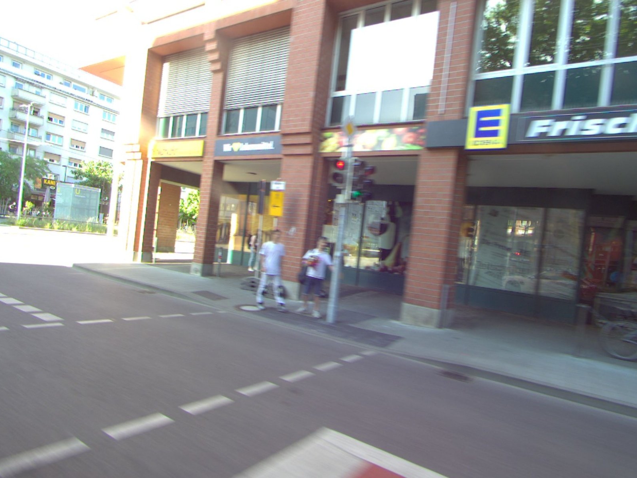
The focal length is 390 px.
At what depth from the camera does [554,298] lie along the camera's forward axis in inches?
421

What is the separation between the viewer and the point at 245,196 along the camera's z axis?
1715 centimetres

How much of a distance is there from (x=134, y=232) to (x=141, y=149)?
287 centimetres

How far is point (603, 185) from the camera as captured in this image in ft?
32.2

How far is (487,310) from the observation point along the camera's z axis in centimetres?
1149

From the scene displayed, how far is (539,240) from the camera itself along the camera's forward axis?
36.2 ft

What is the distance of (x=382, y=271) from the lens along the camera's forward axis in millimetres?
13499

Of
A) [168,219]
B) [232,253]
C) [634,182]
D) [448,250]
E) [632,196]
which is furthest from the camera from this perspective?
[168,219]

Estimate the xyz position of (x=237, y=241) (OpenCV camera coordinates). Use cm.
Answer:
(-359, 13, 1724)

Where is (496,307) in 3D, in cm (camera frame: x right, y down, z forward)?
(522, 194, 1146)

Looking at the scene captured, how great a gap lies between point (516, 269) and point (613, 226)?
277cm

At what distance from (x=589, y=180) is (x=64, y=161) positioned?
67207mm

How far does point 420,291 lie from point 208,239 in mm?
7238

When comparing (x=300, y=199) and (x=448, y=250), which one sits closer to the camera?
(x=448, y=250)

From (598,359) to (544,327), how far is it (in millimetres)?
2570

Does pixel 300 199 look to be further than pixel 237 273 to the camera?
No

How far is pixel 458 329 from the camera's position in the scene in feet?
27.8

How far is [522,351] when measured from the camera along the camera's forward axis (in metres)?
7.07

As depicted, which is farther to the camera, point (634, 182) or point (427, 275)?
point (634, 182)

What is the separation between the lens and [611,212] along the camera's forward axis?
431 inches

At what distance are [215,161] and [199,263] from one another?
3177 mm

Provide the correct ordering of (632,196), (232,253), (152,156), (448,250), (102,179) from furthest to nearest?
(102,179), (232,253), (152,156), (632,196), (448,250)

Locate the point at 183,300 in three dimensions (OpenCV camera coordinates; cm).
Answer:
(-318, 139, 920)
